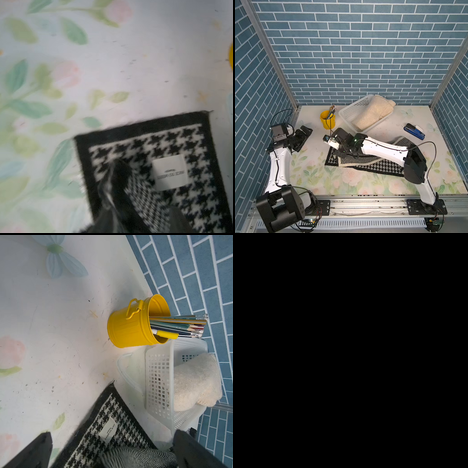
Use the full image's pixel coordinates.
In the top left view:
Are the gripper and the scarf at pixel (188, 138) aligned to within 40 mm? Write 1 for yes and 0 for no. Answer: 0
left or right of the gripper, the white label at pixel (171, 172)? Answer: Right.
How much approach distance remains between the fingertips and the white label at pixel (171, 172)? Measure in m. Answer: 0.107 m.
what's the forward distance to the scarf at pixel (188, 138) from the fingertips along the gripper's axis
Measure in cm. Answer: 14.1 cm.
